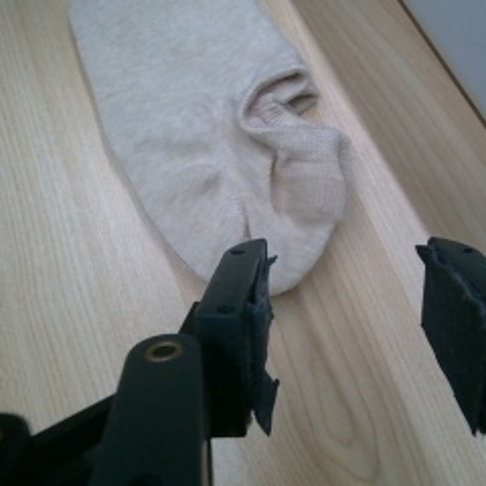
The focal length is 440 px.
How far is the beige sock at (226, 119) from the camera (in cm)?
18.1
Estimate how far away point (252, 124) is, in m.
0.17
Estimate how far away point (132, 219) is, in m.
0.17
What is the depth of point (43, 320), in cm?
16.1
